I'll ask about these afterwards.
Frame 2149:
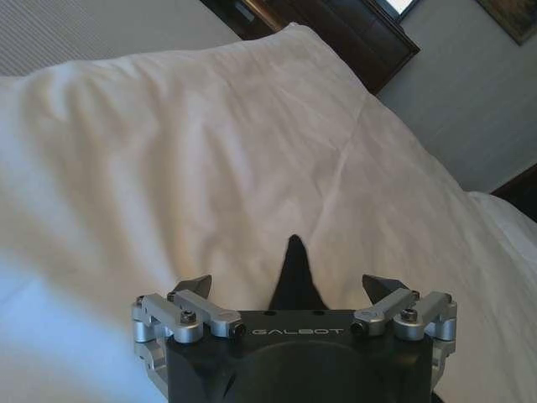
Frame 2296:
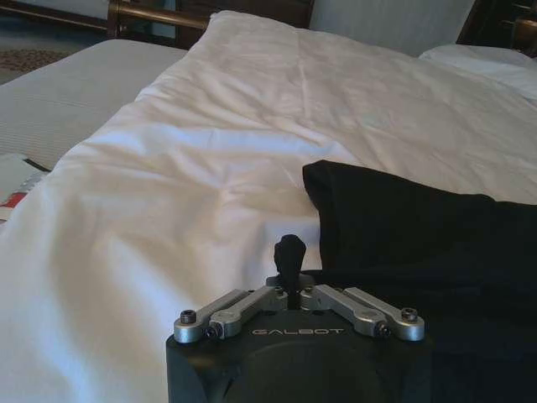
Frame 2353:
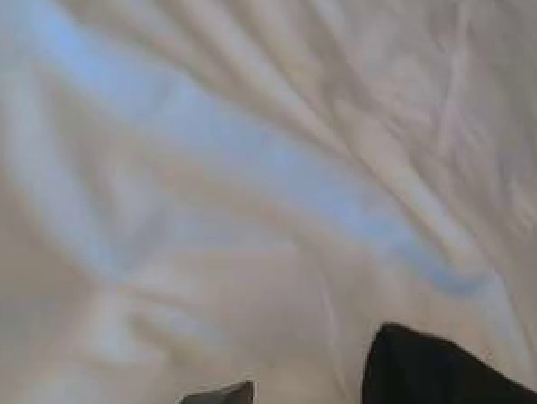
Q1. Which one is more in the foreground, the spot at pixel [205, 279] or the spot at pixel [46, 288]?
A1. The spot at pixel [46, 288].

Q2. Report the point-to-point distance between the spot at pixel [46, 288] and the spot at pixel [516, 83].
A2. 51.9 centimetres.

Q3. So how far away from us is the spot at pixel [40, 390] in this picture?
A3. 19.5 centimetres.

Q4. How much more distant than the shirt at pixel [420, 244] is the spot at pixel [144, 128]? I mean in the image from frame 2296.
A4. 11.5 centimetres.

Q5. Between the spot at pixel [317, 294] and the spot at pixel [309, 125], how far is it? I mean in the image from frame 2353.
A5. 9.8 centimetres.

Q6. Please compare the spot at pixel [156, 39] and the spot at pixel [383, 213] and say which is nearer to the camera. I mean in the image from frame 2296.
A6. The spot at pixel [383, 213].

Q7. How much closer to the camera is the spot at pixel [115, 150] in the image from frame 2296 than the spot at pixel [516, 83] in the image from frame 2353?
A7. 24.3 centimetres.

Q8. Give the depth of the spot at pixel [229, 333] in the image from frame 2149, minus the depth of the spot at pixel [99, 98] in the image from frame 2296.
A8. -79.1 centimetres.

